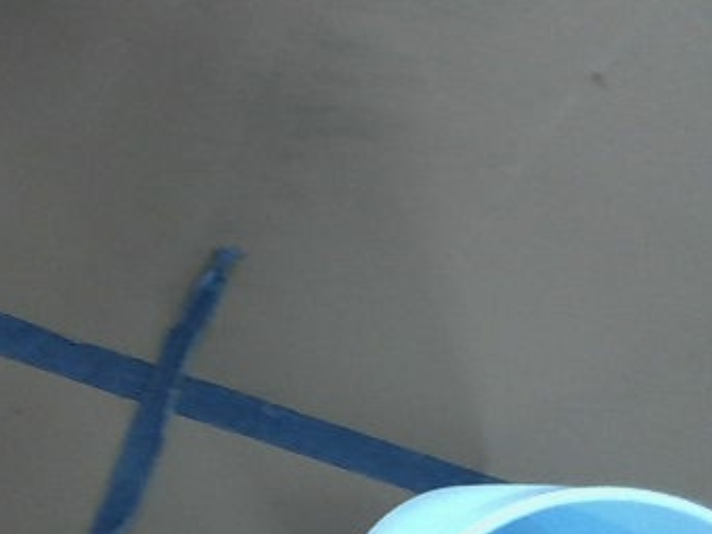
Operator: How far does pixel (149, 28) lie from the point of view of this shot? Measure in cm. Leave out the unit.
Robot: 23.5
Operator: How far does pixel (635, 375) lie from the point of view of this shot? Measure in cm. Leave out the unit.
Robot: 25.7
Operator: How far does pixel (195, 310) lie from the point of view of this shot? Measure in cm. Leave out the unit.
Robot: 23.9
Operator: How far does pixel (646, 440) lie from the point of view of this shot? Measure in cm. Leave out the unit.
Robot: 25.9
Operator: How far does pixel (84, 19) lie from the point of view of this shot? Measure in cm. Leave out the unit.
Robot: 23.2
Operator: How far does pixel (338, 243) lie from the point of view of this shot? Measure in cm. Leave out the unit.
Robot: 24.4
